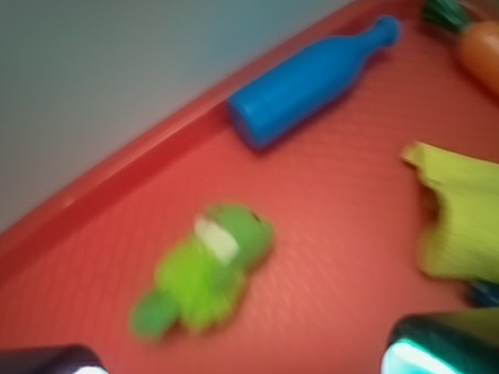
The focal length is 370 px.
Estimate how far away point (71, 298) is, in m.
0.19
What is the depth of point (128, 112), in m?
0.18
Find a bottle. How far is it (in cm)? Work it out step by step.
Location: (319, 74)
Edge pixels: (300, 51), (333, 99)
Span in pixels = sqrt((333 - 300)^2 + (99 - 51)^2) = 58 px
Real span: about 3.1 cm
Distance from the camera = focal length * real span / span in pixels = 370 * 3.1 / 58 = 19.8 cm
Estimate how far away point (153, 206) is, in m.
0.20
